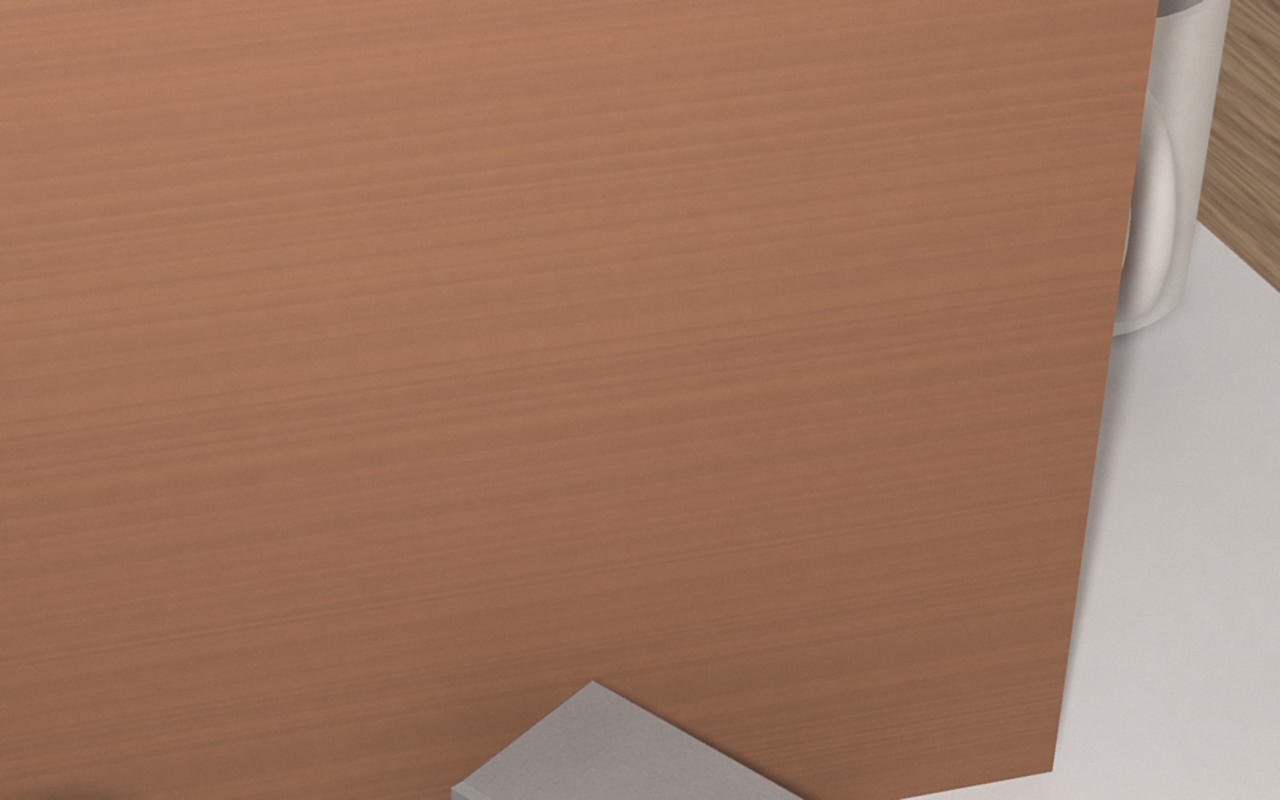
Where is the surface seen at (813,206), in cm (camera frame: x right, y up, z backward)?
(2.7, 3.0, -37.2)

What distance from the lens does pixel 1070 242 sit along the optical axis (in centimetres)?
38.9

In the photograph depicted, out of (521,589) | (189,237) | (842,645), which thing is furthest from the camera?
(842,645)

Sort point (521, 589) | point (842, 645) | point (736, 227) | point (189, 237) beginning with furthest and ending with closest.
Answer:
1. point (842, 645)
2. point (521, 589)
3. point (736, 227)
4. point (189, 237)

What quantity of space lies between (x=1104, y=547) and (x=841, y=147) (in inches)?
7.08

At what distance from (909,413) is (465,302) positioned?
0.269 ft

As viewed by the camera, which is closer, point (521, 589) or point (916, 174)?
point (916, 174)

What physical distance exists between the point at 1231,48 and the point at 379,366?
189.8 centimetres

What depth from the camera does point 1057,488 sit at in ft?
1.373

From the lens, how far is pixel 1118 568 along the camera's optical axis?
1.677ft

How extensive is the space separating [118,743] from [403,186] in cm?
11.3

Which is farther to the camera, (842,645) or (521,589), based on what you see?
(842,645)

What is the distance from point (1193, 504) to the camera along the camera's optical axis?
1.739ft

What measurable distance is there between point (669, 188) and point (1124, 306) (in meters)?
0.207

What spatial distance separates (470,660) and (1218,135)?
5.610ft

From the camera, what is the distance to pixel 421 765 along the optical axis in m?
0.417

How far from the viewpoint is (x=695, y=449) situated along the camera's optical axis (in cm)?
39.3

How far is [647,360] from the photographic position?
1.249 feet

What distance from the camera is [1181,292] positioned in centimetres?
59.8

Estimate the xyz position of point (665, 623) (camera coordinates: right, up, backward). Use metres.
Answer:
(0.004, -0.039, -0.413)

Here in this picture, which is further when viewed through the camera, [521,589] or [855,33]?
[521,589]

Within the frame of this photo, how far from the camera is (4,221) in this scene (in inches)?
13.34

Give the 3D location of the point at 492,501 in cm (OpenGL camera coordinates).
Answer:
(-2.4, -1.7, -38.9)
